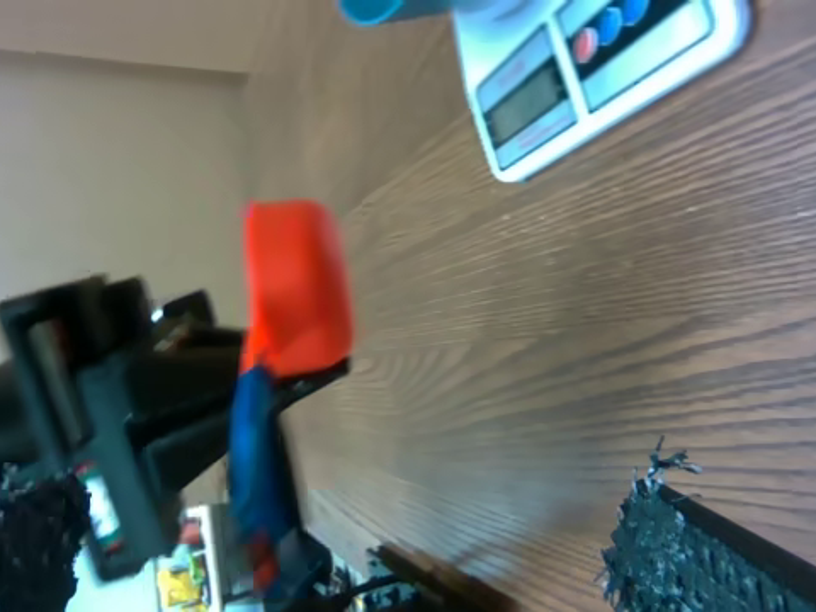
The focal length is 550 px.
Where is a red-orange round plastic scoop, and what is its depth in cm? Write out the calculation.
Position in the image: (300, 298)
Endpoints: (297, 375), (299, 201)
Apparent size = sqrt((299 - 297)^2 + (375 - 201)^2) = 174 px
Actual size ≈ 5.8 cm
Depth = focal length * actual size / apparent size = 550 * 5.8 / 174 = 18.3 cm
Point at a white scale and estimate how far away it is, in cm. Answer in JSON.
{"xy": [568, 62], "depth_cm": 27.3}
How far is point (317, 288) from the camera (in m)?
0.17
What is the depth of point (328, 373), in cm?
19.4
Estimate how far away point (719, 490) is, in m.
0.24
